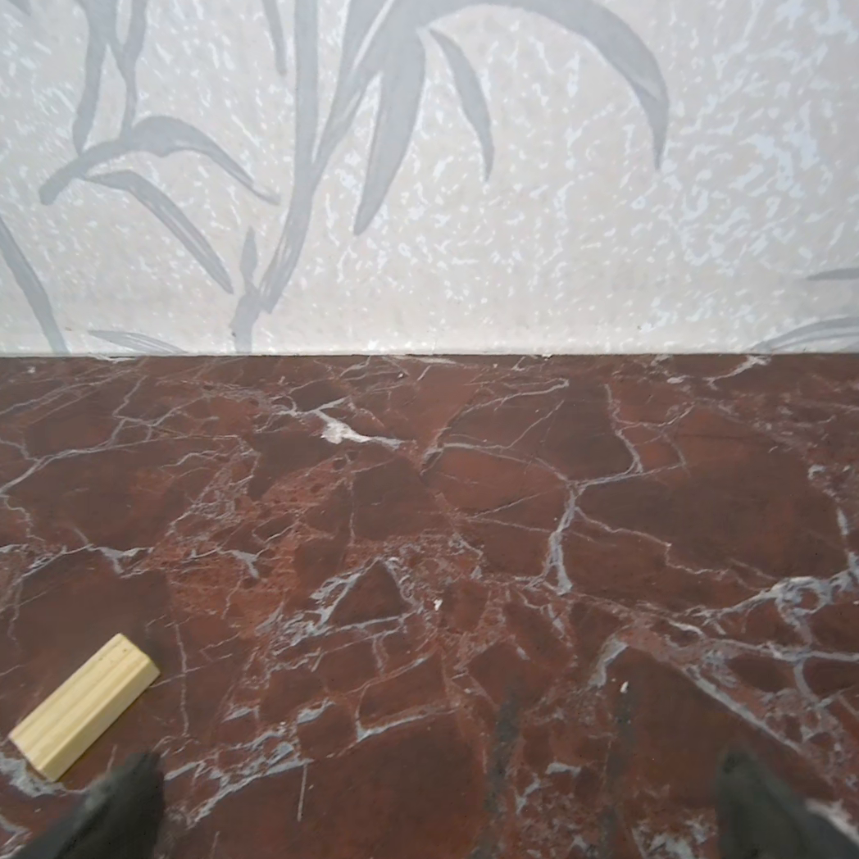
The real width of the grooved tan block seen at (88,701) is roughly 3 cm.
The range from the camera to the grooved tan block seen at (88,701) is 27 cm.
